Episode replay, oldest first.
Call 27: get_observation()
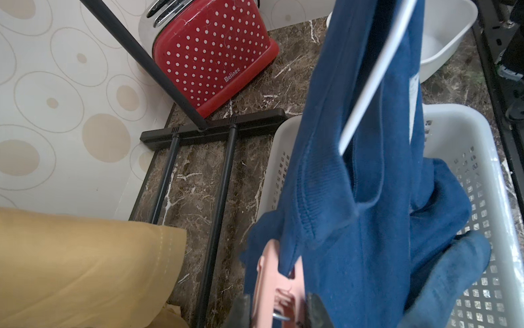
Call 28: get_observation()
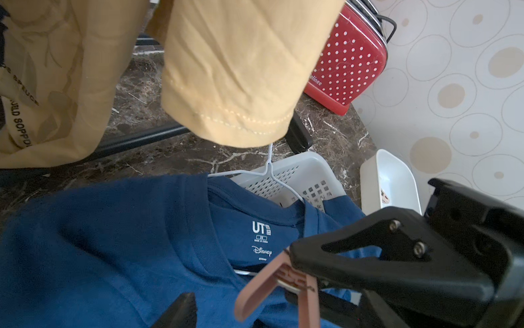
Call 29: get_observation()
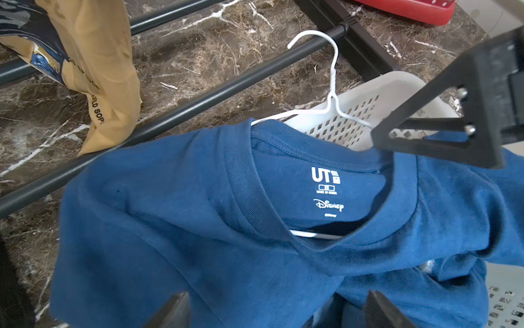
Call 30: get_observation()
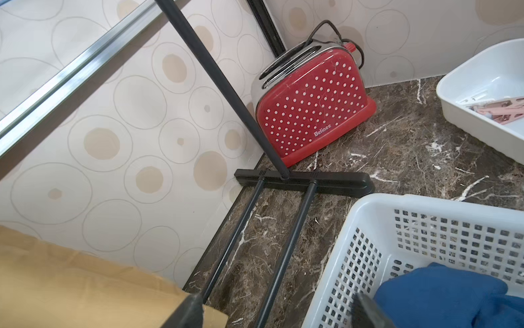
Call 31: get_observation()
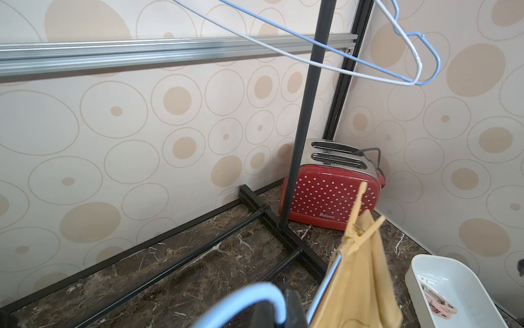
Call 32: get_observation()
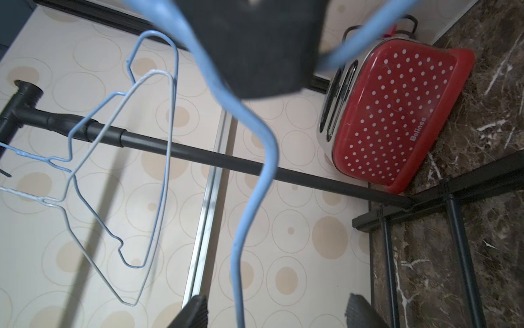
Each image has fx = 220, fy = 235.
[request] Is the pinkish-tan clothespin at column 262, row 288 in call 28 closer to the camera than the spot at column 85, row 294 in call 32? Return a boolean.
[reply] true
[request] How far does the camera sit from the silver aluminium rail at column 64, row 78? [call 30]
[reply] 40.6 cm
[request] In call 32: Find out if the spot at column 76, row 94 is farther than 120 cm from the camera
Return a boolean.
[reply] false
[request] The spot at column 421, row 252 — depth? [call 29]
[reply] 15.6 cm
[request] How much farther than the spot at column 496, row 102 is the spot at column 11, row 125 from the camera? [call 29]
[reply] 19.6 cm
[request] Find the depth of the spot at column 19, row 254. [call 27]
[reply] 9.4 cm
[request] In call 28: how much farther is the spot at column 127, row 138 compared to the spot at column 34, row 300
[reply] 16.0 cm
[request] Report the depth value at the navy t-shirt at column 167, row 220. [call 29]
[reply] 15.7 cm
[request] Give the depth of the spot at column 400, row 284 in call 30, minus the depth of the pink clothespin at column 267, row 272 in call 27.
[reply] 13.9 cm
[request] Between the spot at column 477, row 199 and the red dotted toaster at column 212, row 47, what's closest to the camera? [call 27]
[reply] the spot at column 477, row 199
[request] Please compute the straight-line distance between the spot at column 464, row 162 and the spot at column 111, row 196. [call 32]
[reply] 69.4 cm
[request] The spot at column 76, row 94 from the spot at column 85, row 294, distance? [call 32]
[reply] 42.2 cm
